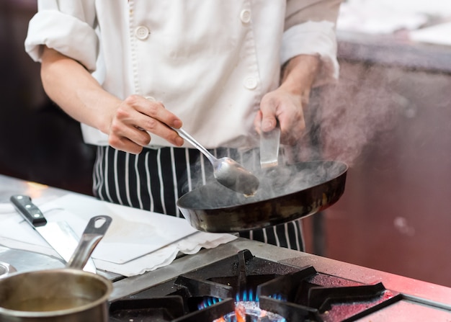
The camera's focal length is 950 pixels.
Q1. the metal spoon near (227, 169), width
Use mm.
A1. 40 mm

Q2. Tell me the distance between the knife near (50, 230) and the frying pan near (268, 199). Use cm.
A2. 42.0 cm

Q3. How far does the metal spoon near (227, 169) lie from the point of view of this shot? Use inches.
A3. 55.6 in

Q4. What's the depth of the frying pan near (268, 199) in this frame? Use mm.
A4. 1264 mm

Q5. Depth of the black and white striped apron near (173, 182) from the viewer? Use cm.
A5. 165.6 cm

